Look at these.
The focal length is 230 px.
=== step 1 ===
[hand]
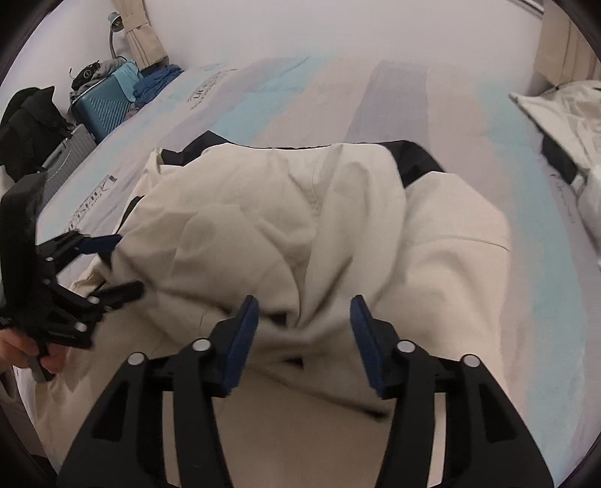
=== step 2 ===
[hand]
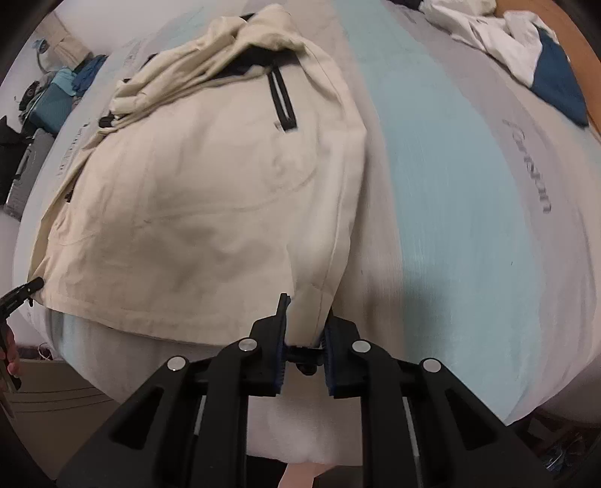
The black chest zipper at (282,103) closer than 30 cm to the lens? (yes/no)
yes

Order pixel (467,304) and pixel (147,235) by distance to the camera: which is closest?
That would be pixel (467,304).

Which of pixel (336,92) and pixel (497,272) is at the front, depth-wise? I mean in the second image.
Pixel (497,272) is closer to the camera.

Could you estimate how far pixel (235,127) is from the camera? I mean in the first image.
41.6 cm or so.

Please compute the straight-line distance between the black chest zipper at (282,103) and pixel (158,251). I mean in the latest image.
The distance is about 20.3 cm.

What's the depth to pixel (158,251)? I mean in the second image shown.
Approximately 19.3 cm.

